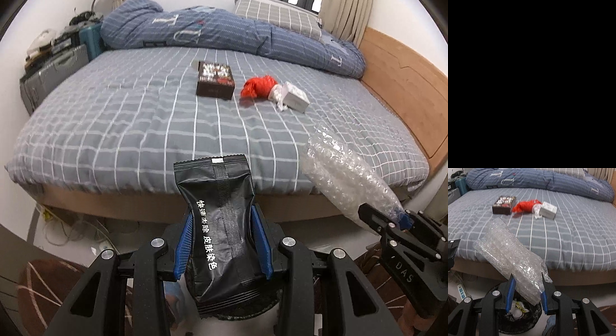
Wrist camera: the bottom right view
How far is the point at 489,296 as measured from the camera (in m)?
0.066

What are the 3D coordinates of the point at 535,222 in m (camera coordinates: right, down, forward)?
(0.014, -0.121, 0.374)

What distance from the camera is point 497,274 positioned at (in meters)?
0.426

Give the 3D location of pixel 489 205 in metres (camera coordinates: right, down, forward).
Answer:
(-0.262, -0.292, 0.497)

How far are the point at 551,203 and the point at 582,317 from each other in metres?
0.618

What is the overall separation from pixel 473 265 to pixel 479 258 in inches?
4.96

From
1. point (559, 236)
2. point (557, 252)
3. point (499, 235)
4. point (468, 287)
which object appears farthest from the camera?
point (468, 287)

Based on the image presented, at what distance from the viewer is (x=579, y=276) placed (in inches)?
15.26

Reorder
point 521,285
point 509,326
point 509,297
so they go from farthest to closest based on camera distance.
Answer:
point 509,326, point 521,285, point 509,297

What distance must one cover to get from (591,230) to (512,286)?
0.447 metres

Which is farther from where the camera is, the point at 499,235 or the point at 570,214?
the point at 570,214

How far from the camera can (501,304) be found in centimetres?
6.3

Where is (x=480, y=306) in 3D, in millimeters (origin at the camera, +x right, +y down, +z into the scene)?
(-41, 44, 59)

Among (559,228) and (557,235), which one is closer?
(557,235)

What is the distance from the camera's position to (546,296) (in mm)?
75

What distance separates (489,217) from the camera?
1.279 ft

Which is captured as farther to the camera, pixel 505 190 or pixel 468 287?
pixel 505 190

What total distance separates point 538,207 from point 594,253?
30.8cm

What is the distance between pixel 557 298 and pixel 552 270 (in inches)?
11.63

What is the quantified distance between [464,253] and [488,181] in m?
0.967

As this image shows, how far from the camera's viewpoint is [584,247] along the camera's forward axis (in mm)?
306

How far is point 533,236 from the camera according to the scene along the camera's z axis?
0.308 meters

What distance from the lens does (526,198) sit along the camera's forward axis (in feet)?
1.951
